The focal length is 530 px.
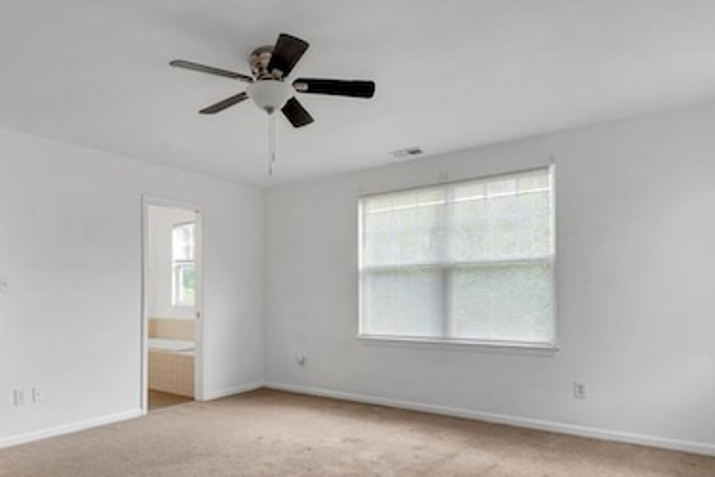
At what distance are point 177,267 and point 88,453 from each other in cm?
425

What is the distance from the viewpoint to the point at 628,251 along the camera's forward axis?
447 cm

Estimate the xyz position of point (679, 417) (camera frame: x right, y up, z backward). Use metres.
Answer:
(2.29, -1.32, -4.24)

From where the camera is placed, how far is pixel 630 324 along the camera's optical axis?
14.5 ft

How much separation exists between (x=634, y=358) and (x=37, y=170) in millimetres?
4927

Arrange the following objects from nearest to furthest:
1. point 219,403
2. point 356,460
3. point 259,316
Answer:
point 356,460 < point 219,403 < point 259,316

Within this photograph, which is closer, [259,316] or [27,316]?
[27,316]

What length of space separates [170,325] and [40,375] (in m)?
3.35

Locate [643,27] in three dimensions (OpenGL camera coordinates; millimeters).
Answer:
(1381, 1035, -2992)

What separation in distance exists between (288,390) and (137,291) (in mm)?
2225

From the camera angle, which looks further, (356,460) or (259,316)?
(259,316)

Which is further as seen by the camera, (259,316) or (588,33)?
(259,316)

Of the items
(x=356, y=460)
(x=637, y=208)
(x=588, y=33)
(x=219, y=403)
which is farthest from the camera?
(x=219, y=403)

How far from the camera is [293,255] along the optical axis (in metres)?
6.24

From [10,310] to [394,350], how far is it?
11.6 feet

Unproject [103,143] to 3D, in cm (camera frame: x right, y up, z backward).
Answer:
(-221, 82, -437)

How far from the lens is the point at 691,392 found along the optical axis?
421 cm

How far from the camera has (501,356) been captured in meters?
4.89

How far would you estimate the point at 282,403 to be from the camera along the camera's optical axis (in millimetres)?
5406

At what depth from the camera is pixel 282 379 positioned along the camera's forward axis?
6.21 m

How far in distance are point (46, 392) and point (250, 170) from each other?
9.47 feet

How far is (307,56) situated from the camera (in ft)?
9.71

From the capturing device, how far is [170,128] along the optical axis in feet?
13.3
